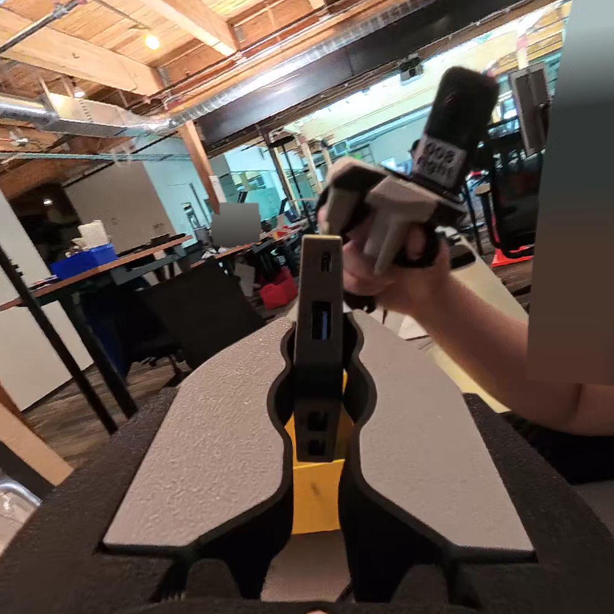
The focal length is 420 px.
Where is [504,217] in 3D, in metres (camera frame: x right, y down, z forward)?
(0.997, -0.425, 2.102)

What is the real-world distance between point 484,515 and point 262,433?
0.042 meters

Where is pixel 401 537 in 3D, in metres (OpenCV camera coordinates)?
(0.015, 0.037, 0.062)

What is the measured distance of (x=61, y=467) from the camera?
43.7cm

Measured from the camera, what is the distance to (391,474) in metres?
0.071

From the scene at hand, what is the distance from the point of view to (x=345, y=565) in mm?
405

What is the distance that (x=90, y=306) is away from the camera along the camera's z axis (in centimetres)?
300.6

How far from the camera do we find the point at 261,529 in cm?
6.6

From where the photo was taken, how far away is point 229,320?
1.768m

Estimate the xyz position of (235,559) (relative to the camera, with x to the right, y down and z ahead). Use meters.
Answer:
(-0.012, 0.042, 0.065)

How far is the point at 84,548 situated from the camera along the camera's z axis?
6.0cm

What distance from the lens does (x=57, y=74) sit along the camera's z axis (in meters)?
5.154

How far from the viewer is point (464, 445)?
0.255ft
